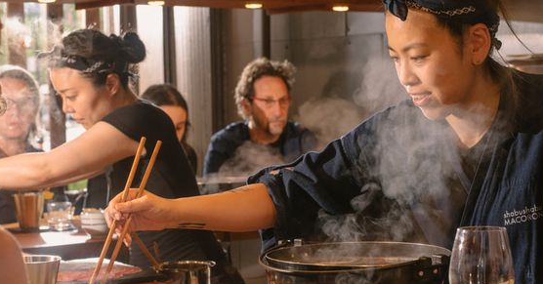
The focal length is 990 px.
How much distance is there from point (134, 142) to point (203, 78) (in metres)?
3.91

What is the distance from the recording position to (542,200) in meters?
2.39

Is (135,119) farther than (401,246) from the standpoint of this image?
Yes

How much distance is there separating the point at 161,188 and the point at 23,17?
291cm

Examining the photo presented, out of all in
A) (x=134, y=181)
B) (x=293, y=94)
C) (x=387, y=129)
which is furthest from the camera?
(x=293, y=94)

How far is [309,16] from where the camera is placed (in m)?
7.76

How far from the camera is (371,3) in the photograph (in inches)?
207

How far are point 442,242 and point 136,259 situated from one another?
4.54 ft

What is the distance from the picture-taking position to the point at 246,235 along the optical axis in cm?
548

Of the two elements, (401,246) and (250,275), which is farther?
(250,275)

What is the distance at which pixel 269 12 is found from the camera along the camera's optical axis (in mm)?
5358

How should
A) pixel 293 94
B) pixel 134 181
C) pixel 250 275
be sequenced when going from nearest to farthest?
pixel 134 181
pixel 250 275
pixel 293 94

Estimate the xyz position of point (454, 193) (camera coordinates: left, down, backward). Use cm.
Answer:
(-48, 14, -259)

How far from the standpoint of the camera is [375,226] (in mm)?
2732

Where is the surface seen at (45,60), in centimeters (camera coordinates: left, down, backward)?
(96, -35, -419)

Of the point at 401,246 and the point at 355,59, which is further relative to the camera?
the point at 355,59

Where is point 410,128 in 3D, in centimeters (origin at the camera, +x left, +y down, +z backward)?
(-38, -4, -273)

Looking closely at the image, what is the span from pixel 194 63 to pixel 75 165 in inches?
151

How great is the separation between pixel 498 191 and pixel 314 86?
17.5 ft

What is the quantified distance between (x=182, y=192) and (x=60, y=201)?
2.17 metres

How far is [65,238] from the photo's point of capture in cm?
429

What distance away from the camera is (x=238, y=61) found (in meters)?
7.90

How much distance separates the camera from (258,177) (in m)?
2.88
